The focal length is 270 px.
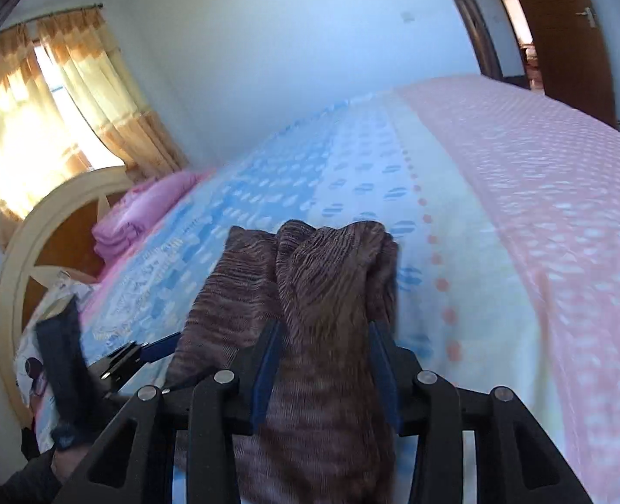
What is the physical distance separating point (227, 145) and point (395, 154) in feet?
7.215

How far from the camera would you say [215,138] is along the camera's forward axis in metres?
2.211

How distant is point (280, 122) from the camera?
2.048 meters

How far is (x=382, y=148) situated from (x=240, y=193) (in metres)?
0.385

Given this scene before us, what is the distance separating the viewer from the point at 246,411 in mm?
66

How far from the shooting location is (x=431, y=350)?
161 millimetres

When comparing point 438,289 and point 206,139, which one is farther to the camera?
point 206,139

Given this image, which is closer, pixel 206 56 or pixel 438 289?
pixel 438 289

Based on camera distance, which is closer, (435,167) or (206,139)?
(435,167)

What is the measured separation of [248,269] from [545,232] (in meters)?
0.291

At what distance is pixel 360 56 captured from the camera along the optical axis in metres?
1.600

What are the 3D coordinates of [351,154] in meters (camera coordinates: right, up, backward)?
(0.082, 0.195, -0.505)

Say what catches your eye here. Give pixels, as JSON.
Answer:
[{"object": "curved headboard", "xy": [39, 241]}]

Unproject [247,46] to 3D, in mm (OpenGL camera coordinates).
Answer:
(-526, 1666, -1637)

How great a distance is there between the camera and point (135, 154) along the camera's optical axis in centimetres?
136.3

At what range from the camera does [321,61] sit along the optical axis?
167.4 cm

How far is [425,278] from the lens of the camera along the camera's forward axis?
21.0cm

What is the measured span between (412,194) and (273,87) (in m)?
2.053
